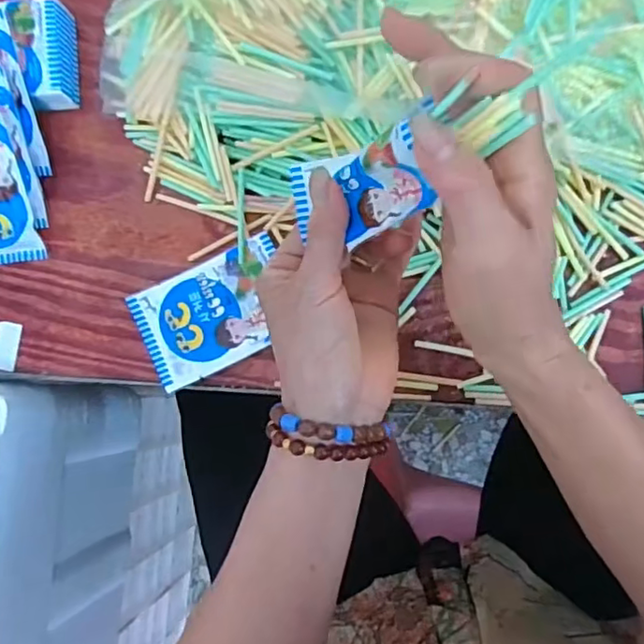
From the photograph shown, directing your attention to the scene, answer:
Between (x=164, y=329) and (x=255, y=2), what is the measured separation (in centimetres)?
21.4

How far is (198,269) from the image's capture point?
407 mm

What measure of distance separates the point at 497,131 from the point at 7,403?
1.146ft

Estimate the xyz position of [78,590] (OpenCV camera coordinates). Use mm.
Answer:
(-197, 217, 496)

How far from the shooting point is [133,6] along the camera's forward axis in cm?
39.6

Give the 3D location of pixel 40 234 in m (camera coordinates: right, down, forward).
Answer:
(-0.194, -0.061, 0.421)

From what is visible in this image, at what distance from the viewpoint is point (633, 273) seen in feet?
1.251

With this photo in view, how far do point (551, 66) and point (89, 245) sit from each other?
324mm

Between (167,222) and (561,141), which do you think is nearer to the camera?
(561,141)

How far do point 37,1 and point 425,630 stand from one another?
0.499m

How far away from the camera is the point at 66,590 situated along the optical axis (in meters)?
0.478

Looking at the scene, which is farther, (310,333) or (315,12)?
(315,12)

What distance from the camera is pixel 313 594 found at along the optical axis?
1.021 feet

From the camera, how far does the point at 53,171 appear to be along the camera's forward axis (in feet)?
1.396

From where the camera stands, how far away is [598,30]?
35.0cm

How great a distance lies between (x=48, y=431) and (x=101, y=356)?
0.083 m

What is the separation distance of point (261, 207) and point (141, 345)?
12.3cm

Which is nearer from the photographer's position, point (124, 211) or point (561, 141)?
point (561, 141)

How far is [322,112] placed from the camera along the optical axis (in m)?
0.387

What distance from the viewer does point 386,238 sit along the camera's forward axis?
0.308 meters

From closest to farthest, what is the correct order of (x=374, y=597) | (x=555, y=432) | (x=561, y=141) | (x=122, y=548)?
(x=555, y=432), (x=561, y=141), (x=374, y=597), (x=122, y=548)

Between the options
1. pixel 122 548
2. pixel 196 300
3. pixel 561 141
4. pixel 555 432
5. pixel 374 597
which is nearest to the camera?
pixel 555 432

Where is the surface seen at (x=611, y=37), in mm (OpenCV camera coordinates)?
(175, -171, 352)
